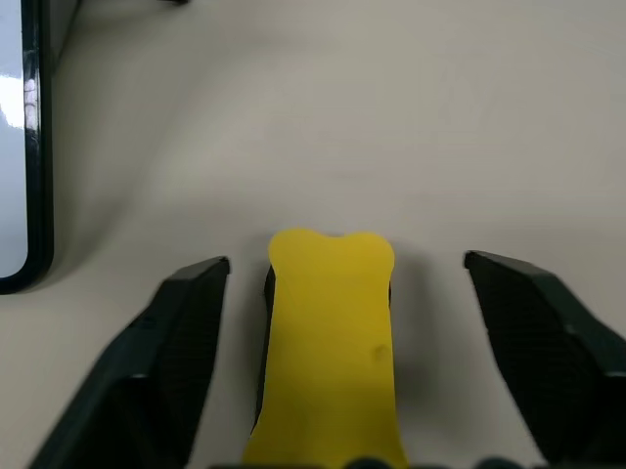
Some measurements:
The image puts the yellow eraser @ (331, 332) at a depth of ten centimetres.
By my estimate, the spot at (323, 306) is ten centimetres from the camera.
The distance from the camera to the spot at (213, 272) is nine centimetres.
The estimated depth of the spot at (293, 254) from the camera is eleven centimetres.
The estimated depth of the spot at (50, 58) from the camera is ten centimetres.
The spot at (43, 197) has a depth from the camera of ten centimetres.
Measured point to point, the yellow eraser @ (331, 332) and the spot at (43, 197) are nine centimetres apart.
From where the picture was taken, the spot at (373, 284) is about ten centimetres away.
